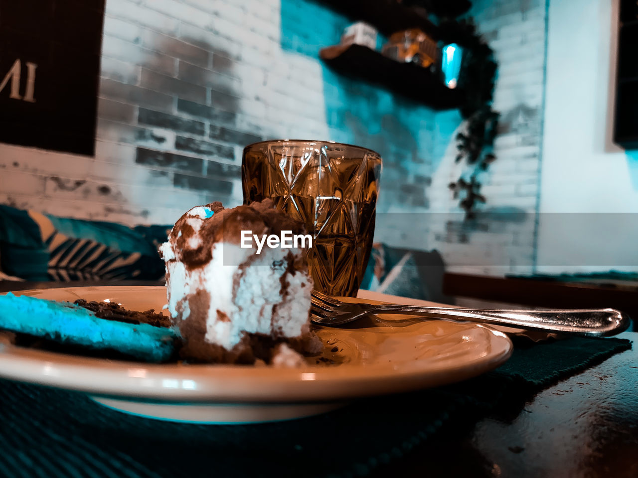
So how far away from us is the slice of cake located at [237, 285] in this picture (m)? Reply in plain English. Looks like 0.213 m.
How wide does the hand have to open to take the slice of cake located at [237, 285] (m)? Reply in plain English. Looks like 0.061 m.
the faceted glass tumbler located at [321, 202], width
Report lengths in m. Reply in plain English. Best guess: 0.070 m.
